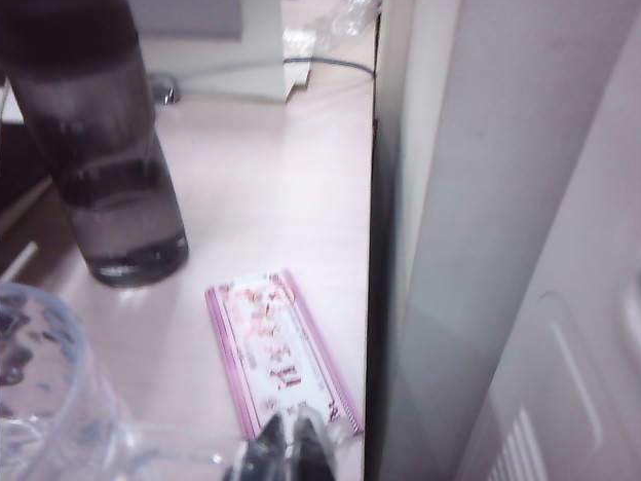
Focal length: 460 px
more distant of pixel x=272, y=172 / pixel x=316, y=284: pixel x=272, y=172
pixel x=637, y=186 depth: 18 centimeters
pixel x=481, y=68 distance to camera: 24 centimeters
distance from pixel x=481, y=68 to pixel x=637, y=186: 10 centimeters
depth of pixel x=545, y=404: 26 centimeters
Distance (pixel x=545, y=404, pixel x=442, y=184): 14 centimeters
